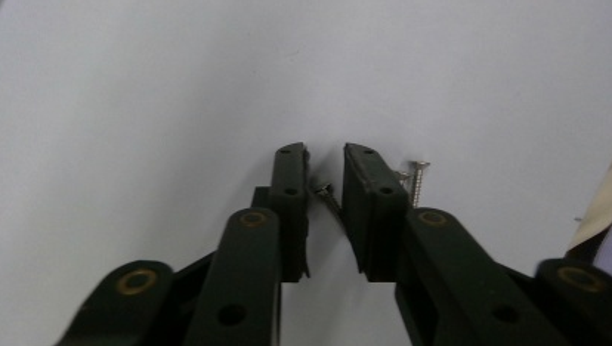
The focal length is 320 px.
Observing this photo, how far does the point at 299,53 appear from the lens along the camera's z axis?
0.364 ft

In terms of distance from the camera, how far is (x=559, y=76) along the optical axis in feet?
0.38

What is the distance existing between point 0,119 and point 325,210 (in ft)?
0.38

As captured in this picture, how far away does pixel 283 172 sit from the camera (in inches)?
3.31

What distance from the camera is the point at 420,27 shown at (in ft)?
0.37

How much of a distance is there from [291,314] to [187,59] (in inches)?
3.75

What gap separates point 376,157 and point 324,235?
3.7cm

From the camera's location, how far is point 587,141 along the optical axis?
0.379 ft

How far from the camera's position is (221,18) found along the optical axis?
0.360 feet

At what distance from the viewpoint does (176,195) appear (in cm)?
11.0

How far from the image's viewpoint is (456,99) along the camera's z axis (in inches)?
4.47

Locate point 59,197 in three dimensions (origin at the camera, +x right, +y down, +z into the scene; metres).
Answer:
(-0.084, 0.008, 0.108)

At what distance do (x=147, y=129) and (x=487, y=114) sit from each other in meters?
0.12

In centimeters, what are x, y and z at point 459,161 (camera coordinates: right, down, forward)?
(5.4, -0.4, 11.4)

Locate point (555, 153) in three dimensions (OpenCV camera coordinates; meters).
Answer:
(0.090, -0.007, 0.115)

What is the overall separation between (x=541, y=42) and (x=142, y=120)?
0.14 m

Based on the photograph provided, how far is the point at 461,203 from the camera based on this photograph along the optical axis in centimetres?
11.4

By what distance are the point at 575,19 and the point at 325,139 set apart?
100 millimetres
